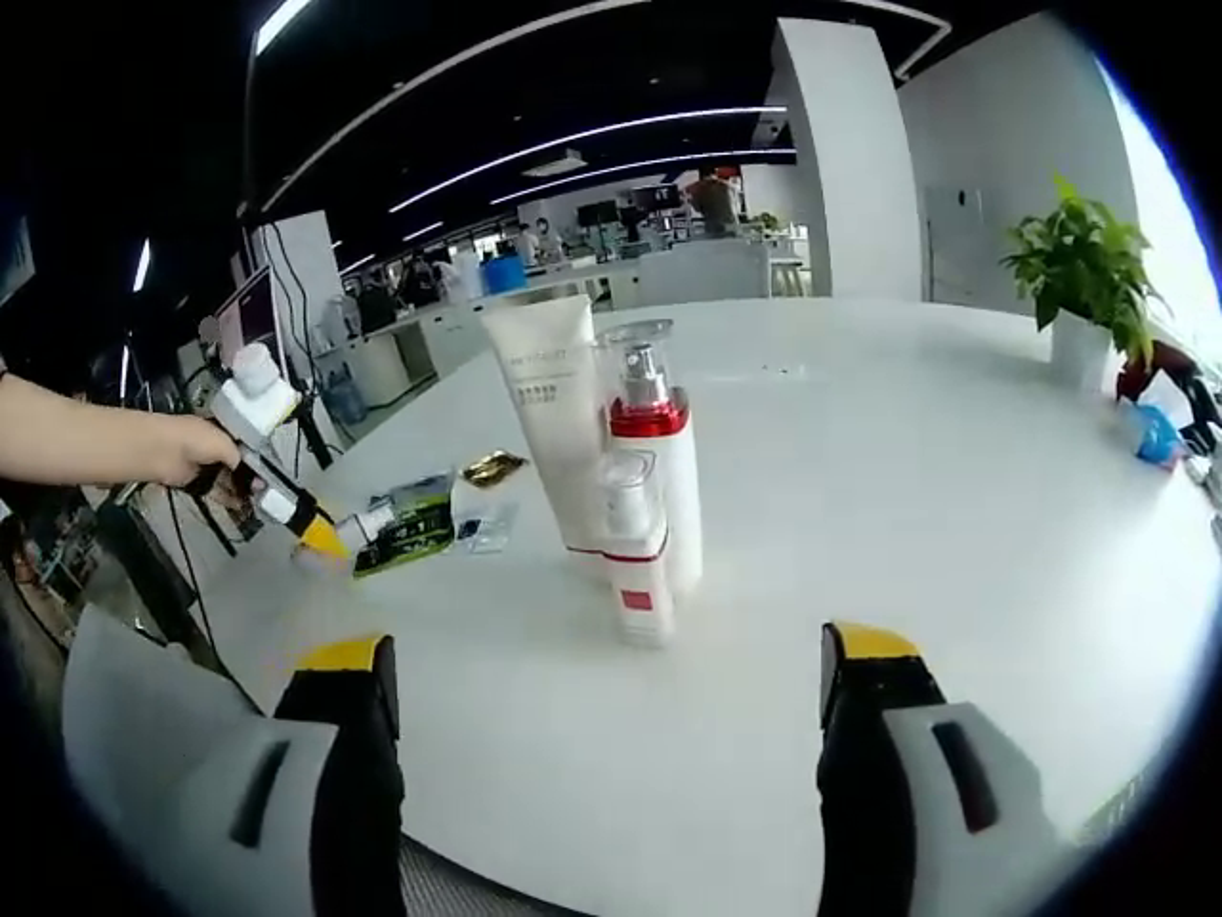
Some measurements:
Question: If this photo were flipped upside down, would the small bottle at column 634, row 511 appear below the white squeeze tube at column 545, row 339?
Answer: no

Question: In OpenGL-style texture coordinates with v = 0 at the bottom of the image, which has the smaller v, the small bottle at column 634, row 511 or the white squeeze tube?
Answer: the small bottle

